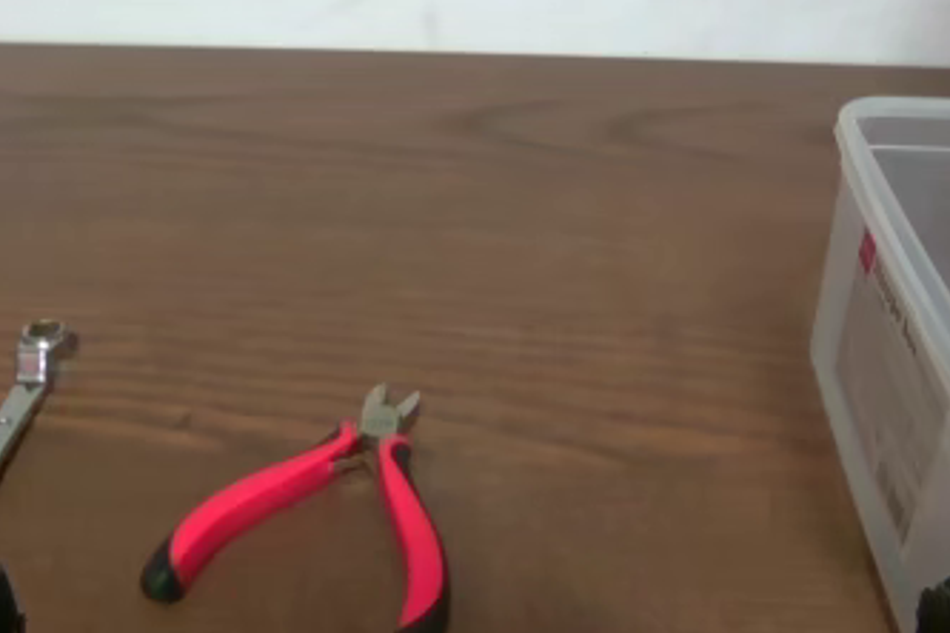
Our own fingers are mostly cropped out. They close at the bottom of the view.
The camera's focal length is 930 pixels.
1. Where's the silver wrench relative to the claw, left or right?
left
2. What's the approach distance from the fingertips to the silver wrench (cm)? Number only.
23
